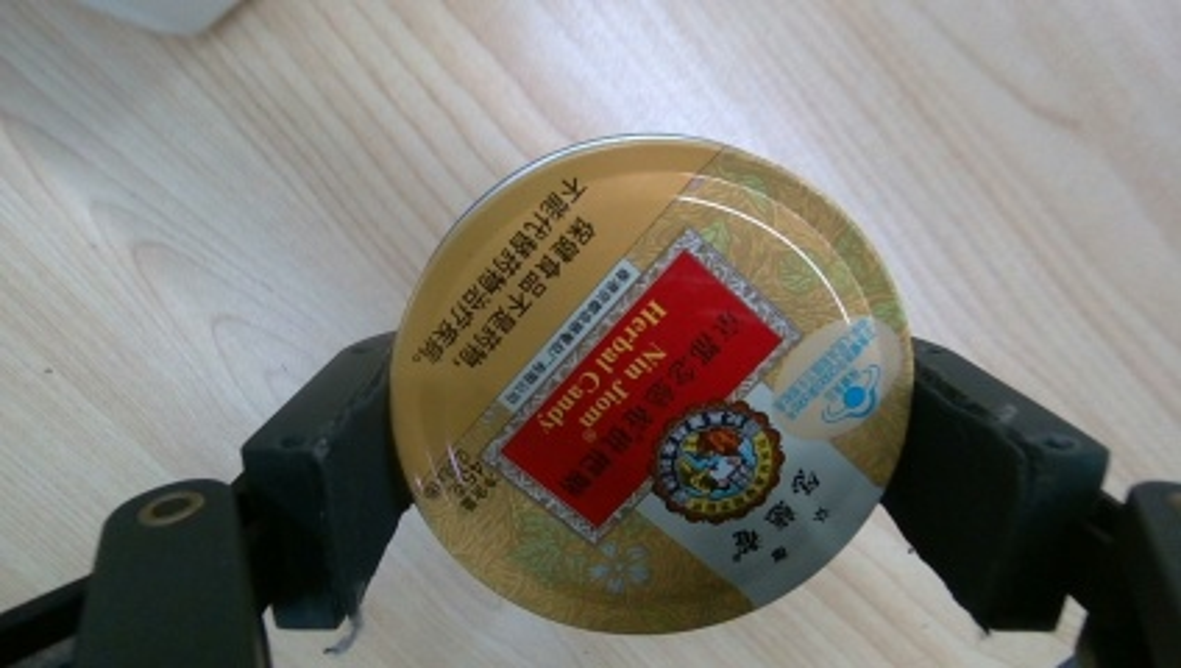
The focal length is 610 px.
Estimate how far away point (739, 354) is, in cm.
7.7
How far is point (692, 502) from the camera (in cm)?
8.0
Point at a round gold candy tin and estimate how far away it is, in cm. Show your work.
Pixel: (650, 382)
Edge pixels: (537, 613), (763, 162)
Size in pixels = sqrt((763 - 537)^2 + (613 - 162)^2) = 504 px
True size ≈ 6.6 cm
Depth = focal length * true size / size in pixels = 610 * 6.6 / 504 = 8.0 cm
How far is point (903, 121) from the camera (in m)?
0.172
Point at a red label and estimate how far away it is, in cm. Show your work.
Pixel: (686, 343)
Edge pixels: (549, 491), (732, 296)
Size in pixels = sqrt((732 - 549)^2 + (491 - 296)^2) = 267 px
True size ≈ 3.5 cm
Depth = focal length * true size / size in pixels = 610 * 3.5 / 267 = 8.0 cm
